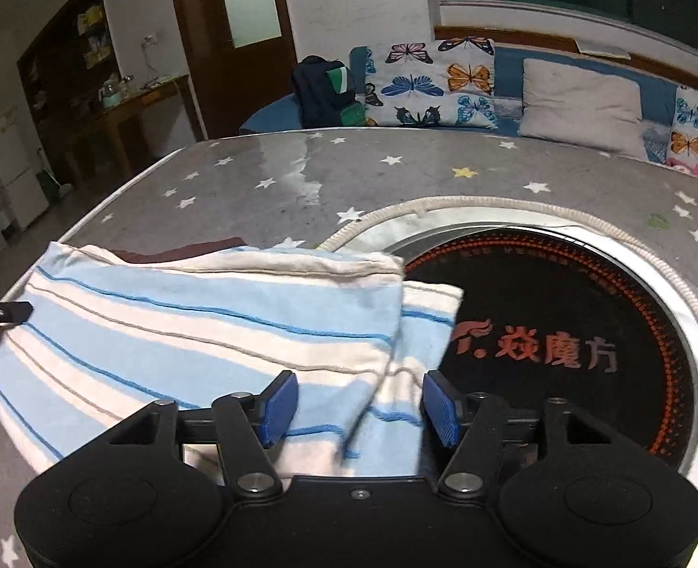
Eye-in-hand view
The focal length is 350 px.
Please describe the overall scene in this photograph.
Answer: A black gripper is positioned over a table in an indoor room, close to a striped piece of fabric and a round black panel. Behind the table is a seat with several cushions, and a wooden door and a side counter are visible further back.
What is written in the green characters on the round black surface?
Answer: The characters are red, not green; they read 焱魔方.
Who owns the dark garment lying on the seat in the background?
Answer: The photograph cannot show that.
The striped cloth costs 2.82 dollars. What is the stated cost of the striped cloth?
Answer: The striped cloth costs 2.82 dollars.
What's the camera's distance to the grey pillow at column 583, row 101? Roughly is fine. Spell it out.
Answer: one hundred fourteen centimetres
